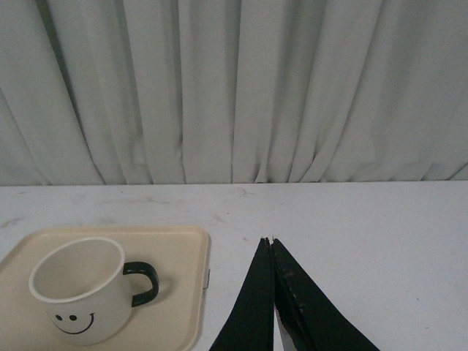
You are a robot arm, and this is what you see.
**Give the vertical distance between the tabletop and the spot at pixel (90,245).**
~8.9 centimetres

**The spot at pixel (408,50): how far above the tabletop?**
~28.1 centimetres

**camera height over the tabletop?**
~33.9 centimetres

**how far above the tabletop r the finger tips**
~26.9 centimetres

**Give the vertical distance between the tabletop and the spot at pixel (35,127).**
~15.5 centimetres

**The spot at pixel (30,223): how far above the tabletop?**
~0.0 centimetres

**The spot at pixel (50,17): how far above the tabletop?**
~33.2 centimetres

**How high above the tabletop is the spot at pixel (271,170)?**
~3.9 centimetres

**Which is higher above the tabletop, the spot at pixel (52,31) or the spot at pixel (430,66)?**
the spot at pixel (52,31)

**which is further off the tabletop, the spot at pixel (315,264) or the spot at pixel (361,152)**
the spot at pixel (361,152)

